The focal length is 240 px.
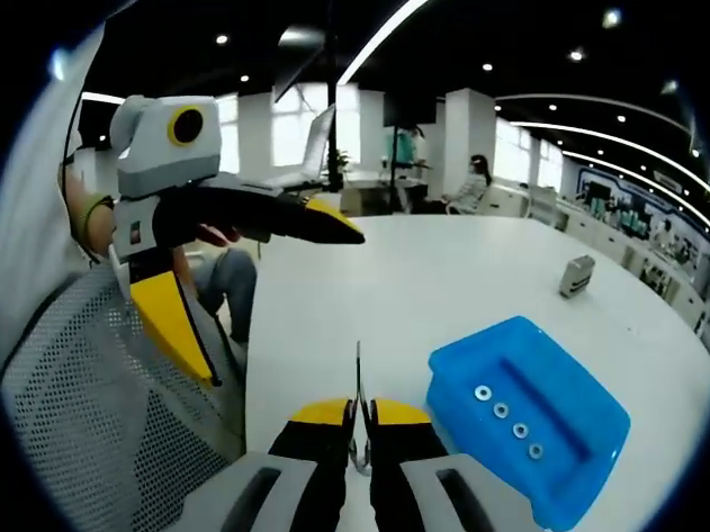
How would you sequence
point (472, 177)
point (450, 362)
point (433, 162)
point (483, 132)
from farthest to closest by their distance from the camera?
point (433, 162) > point (483, 132) > point (472, 177) > point (450, 362)

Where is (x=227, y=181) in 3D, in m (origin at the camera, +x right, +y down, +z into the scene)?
(-0.097, -0.067, 0.156)

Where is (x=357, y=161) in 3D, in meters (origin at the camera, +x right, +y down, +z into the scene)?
(0.036, -1.951, 4.126)

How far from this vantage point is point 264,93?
3187mm

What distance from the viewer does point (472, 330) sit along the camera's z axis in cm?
24.9

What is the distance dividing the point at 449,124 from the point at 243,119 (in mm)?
3632

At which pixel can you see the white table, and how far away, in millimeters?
(446, 267), 402 millimeters

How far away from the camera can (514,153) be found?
4.051 meters

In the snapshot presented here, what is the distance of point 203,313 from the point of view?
0.646 feet

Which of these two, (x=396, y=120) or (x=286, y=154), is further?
(x=286, y=154)

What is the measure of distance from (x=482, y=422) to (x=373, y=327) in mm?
168

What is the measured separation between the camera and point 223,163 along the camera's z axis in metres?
3.540

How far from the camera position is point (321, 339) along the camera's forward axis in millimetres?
243

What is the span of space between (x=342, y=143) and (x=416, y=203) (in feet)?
7.844

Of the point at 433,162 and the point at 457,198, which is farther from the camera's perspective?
the point at 433,162

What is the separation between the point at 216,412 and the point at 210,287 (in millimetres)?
822

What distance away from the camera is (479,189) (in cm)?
184.8

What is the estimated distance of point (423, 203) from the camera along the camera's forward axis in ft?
7.623
